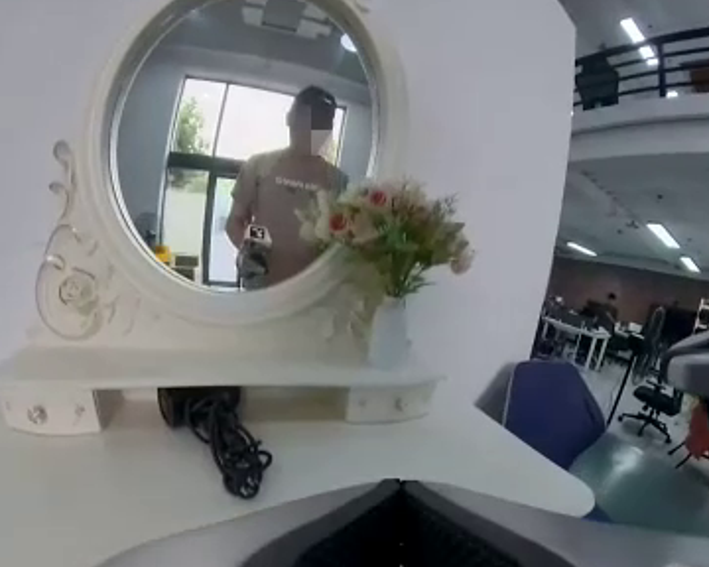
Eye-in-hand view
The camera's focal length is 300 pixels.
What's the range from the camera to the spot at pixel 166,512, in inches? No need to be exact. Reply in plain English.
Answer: The distance from the camera to the spot at pixel 166,512 is 9 in.
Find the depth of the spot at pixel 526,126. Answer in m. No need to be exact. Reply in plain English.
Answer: Relative to the camera, the spot at pixel 526,126 sits at a depth of 0.70 m.
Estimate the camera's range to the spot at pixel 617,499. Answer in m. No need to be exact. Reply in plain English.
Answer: The spot at pixel 617,499 appears at a camera distance of 1.00 m.
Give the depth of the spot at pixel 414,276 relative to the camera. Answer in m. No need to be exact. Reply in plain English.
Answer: The distance from the camera to the spot at pixel 414,276 is 0.50 m.
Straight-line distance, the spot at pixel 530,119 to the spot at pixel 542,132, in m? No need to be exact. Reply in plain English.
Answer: The vector from the spot at pixel 530,119 to the spot at pixel 542,132 has a length of 0.06 m.
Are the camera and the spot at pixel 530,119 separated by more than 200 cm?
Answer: no
